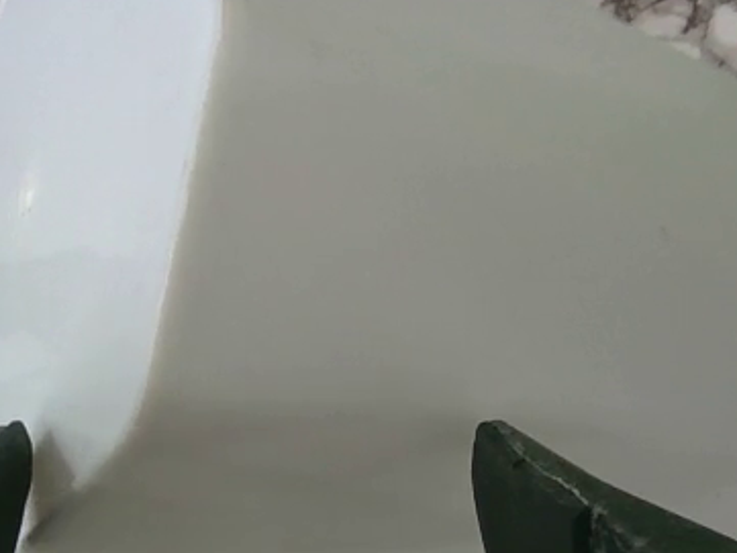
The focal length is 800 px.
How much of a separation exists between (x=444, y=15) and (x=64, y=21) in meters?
0.073

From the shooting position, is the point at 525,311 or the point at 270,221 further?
the point at 525,311

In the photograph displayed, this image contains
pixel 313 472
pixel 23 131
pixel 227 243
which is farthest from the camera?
pixel 23 131

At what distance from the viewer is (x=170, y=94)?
12.0 centimetres

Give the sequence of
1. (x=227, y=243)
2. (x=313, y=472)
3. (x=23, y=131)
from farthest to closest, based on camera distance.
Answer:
(x=23, y=131)
(x=313, y=472)
(x=227, y=243)

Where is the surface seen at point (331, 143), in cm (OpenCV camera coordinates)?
(-0.6, -2.0, 12.2)

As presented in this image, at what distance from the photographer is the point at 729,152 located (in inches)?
7.18

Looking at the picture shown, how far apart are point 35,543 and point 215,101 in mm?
84

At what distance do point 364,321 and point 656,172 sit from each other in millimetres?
72

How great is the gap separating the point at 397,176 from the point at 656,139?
2.56 inches

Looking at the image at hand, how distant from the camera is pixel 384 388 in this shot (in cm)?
13.7

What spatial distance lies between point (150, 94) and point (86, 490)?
6.4cm

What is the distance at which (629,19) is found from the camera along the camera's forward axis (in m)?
0.410

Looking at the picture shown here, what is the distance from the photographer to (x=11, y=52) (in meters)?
0.175

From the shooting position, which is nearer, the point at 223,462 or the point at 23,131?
the point at 223,462

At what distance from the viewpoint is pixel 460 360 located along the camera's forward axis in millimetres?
144

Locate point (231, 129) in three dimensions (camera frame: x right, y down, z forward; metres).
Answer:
(-0.020, -0.021, 0.115)

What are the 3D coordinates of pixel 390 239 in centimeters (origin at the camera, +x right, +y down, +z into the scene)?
(0.3, -0.6, 13.0)

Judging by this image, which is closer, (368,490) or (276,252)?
(276,252)

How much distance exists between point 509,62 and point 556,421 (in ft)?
0.228

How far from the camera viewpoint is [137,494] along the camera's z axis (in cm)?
12.6

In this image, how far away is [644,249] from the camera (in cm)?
16.2

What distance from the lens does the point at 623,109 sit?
162mm
